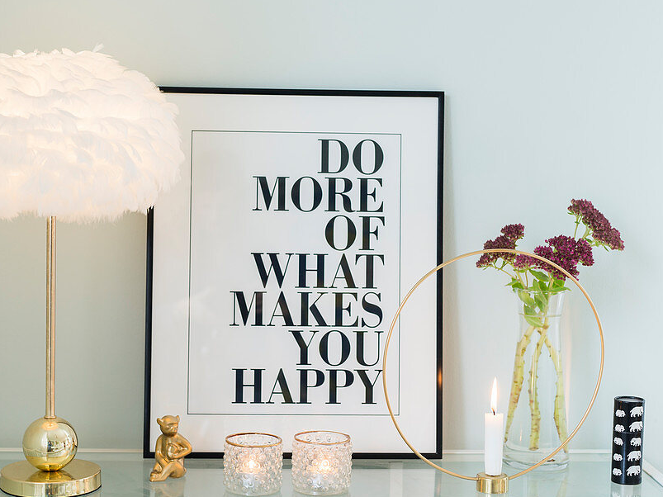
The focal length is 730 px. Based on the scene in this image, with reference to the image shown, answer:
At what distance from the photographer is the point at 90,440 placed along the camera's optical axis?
55.3 inches

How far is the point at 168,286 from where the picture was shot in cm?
136

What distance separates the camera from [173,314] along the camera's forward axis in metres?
1.36

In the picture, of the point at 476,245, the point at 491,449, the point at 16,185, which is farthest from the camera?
the point at 476,245

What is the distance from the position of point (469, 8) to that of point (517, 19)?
0.10 metres

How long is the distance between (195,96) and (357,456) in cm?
75

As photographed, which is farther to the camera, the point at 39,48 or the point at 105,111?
the point at 39,48

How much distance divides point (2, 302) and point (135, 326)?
26 cm

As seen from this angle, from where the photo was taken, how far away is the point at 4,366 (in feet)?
4.53

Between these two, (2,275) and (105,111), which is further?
(2,275)

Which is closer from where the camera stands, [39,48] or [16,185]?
[16,185]

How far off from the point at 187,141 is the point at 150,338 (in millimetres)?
379

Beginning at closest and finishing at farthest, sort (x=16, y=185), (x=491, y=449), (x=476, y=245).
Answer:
1. (x=16, y=185)
2. (x=491, y=449)
3. (x=476, y=245)

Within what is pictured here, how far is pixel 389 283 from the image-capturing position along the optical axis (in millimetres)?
1408

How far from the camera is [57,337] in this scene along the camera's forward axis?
1389 mm

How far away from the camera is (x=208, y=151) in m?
1.38

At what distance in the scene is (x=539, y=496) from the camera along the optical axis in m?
1.24

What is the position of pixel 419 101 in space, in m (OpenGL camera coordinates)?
(0.17, 0.28, -1.42)

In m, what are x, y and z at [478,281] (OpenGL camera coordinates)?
(0.29, -0.06, -1.46)

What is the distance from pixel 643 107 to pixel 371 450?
86 centimetres

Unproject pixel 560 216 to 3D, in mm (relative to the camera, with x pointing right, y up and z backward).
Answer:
(453, 63, -1467)

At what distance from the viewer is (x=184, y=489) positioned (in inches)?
47.9

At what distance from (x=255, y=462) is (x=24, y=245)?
0.62 m
